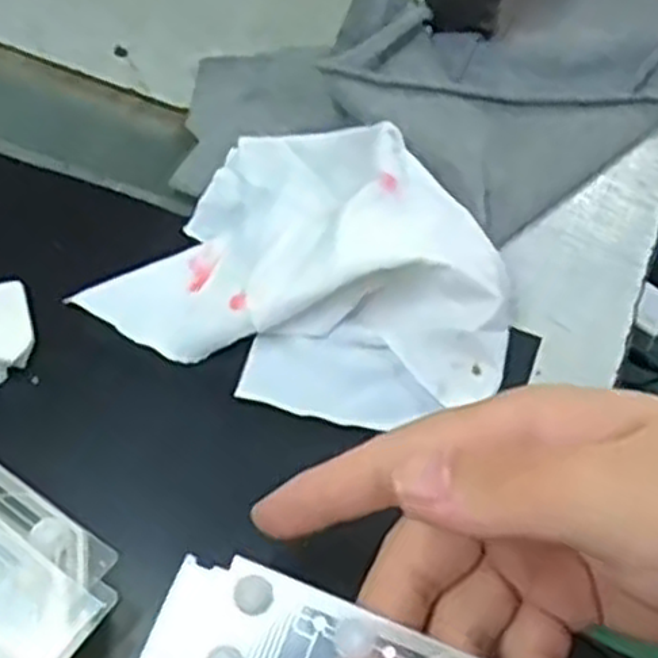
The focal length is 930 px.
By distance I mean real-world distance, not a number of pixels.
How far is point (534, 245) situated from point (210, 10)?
0.645 ft

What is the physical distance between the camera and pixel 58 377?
31.3 centimetres

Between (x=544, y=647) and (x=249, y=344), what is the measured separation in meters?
0.13

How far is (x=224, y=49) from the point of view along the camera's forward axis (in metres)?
0.42

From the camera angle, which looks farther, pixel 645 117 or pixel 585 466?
pixel 645 117

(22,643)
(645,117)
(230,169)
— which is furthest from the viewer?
(645,117)

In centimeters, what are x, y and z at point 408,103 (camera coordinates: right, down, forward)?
(3.2, -9.0, 37.3)

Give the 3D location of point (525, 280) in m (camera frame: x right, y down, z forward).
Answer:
(0.075, -0.018, 0.356)

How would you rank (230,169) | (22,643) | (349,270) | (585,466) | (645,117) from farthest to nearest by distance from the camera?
(645,117), (230,169), (349,270), (22,643), (585,466)

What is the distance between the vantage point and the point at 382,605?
25.0cm

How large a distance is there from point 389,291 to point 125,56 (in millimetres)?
181

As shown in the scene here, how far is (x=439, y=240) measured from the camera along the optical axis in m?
0.32

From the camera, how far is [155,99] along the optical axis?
0.40 meters

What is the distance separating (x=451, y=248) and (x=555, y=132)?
0.354ft

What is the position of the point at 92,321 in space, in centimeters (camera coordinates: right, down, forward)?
(-8.0, -0.3, 31.9)

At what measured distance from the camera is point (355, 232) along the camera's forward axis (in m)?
0.32

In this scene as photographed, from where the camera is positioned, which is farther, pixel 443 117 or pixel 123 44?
pixel 123 44

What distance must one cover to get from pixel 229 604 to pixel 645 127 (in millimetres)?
278

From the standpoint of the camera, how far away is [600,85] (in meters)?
0.41

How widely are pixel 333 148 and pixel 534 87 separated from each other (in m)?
0.11

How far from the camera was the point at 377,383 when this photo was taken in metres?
0.32

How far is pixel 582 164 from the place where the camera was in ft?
1.28
